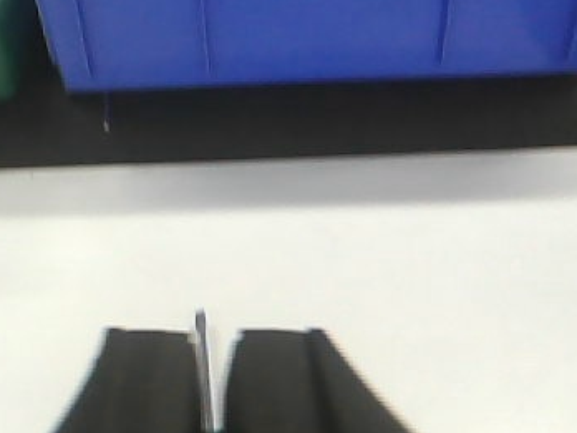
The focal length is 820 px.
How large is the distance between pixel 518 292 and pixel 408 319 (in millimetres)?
75

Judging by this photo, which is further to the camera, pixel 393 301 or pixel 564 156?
pixel 564 156

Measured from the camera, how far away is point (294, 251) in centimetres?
57.9

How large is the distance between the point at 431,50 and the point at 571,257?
0.647ft

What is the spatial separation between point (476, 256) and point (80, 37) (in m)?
0.35

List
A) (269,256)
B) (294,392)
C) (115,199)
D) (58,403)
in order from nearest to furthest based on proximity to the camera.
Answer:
(294,392) → (58,403) → (269,256) → (115,199)

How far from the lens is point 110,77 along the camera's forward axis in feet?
2.20

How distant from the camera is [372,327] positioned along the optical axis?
524 mm

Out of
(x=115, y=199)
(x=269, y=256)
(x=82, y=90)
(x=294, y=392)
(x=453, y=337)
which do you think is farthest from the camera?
(x=82, y=90)

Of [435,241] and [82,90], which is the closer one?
[435,241]

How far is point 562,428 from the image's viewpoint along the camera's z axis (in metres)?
0.47

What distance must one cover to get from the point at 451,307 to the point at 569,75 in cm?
26.1

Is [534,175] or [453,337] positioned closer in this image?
[453,337]

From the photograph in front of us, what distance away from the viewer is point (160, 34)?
2.120 feet

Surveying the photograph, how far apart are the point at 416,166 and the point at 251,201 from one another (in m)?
0.14

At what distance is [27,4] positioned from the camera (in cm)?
71.6

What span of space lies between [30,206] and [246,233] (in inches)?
6.77

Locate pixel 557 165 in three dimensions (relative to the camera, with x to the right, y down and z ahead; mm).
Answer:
(205, -40, 652)

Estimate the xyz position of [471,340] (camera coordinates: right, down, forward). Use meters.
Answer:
(0.110, 0.075, 0.515)

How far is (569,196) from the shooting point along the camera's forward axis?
622 millimetres

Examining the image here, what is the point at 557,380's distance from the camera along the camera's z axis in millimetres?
492

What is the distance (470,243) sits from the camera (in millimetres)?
583

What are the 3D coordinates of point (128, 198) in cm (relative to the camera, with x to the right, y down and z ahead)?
(-12.3, -1.4, 62.9)
